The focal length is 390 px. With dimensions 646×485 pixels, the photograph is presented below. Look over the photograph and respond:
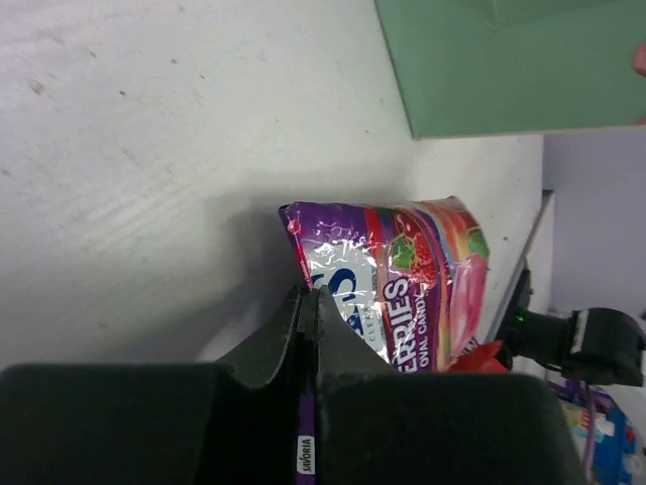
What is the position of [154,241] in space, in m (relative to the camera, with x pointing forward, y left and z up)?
(0.123, 0.055, 0.001)

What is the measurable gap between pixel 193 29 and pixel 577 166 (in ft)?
2.361

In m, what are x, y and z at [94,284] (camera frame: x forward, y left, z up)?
(0.110, 0.066, -0.011)

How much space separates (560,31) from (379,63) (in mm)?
85

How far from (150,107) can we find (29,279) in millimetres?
57

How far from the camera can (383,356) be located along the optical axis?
16.0cm

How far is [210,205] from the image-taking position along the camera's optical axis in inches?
5.42

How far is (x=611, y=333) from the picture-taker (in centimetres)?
45.6

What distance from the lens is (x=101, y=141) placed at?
0.107m

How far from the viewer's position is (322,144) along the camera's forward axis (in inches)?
7.18

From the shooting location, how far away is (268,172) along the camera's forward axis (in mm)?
158

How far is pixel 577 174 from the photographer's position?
674 millimetres

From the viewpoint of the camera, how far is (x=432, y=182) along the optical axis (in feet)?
0.941

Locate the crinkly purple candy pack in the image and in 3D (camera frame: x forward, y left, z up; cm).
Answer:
[400,294], at (16.2, -2.9, -2.0)

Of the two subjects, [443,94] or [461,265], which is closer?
[461,265]

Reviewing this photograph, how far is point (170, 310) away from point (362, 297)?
0.226 feet

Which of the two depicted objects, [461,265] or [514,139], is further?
[514,139]

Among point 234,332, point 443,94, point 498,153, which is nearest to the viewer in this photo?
point 234,332
